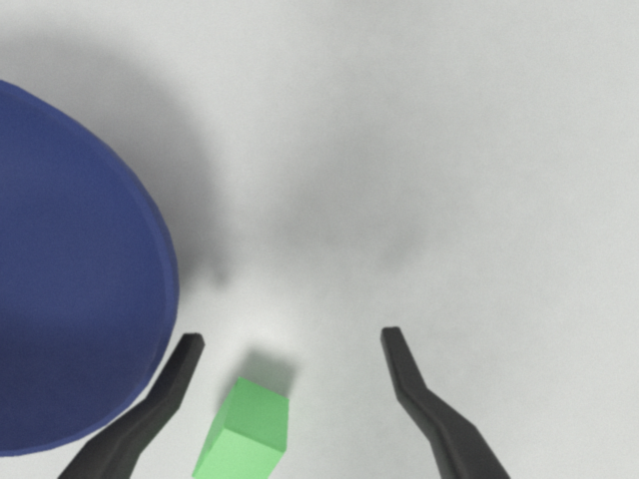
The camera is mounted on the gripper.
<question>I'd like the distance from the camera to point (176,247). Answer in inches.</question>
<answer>Roughly 5.3 inches from the viewpoint.</answer>
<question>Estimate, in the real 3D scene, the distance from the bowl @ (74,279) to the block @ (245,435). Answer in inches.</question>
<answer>It's about 4.4 inches.</answer>
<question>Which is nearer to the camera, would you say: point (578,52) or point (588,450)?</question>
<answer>Point (578,52), it seems.</answer>
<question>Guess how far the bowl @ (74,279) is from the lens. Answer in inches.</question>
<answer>5.1 inches or so.</answer>
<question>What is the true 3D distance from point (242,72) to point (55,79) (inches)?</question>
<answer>~3.3 inches</answer>
